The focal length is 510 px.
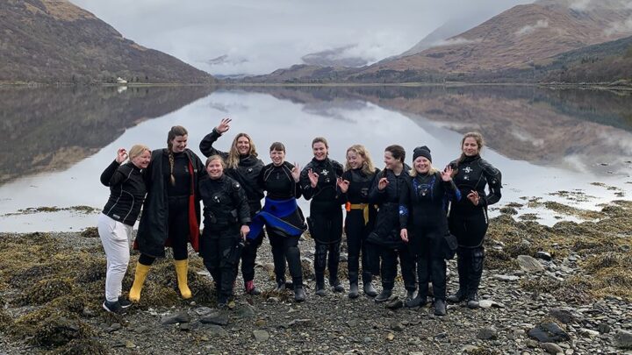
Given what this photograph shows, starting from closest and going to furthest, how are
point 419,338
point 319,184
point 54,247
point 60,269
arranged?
point 419,338 < point 319,184 < point 60,269 < point 54,247

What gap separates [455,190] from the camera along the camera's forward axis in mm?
8234

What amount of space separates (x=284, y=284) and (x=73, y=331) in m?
3.79

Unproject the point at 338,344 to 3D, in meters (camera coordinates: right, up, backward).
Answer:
(0.33, -2.49, -7.61)

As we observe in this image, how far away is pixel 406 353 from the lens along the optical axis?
7320 millimetres

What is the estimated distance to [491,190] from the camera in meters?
8.62

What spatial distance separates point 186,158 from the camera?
27.8 ft

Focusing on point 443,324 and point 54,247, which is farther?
point 54,247

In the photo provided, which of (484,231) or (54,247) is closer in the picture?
(484,231)

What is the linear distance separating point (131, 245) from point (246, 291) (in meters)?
5.38

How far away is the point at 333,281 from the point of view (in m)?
9.80

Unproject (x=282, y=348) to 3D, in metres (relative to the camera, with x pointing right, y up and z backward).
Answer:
(-0.49, -2.50, -7.50)

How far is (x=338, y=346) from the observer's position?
24.8 feet

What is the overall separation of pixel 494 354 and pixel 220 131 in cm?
573

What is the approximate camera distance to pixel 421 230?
852 cm

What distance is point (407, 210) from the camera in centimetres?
853

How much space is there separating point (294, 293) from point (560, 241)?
8735mm

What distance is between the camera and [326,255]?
9477 mm

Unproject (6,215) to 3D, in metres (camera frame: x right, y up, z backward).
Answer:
(-11.19, -1.36, -18.56)

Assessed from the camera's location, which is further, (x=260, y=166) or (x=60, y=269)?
(x=60, y=269)

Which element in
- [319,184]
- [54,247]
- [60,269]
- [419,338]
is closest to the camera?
[419,338]

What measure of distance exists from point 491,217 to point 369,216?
10.6m

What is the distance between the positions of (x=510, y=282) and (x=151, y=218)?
23.2 feet
